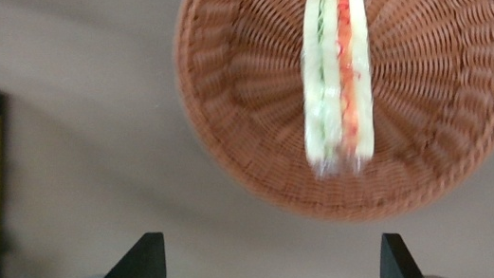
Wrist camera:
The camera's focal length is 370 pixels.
[request] If I add a logo on one half, which half keeps it off the sandwich, left or right?
[A] right
[B] left
[reply] [B]
[request] Does hugging the right side of the frame give less or more clearance from the sandwich than hugging the left side?
[A] less
[B] more
[reply] [A]
